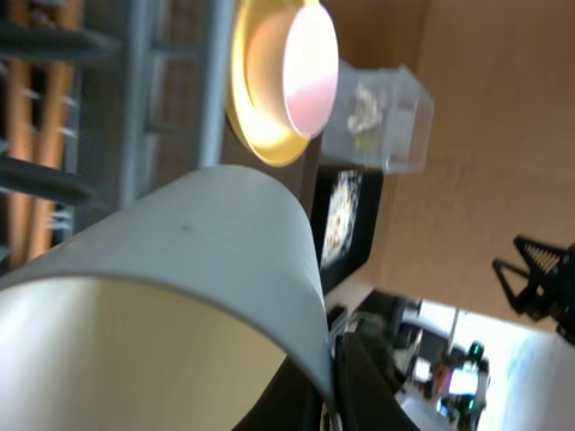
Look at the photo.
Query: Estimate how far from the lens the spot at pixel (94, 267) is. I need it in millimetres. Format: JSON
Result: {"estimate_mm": 75}
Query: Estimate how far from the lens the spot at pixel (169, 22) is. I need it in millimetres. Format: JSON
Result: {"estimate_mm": 193}
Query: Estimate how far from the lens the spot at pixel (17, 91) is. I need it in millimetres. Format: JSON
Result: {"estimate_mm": 188}
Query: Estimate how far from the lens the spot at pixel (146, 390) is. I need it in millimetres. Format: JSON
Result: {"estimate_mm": 134}
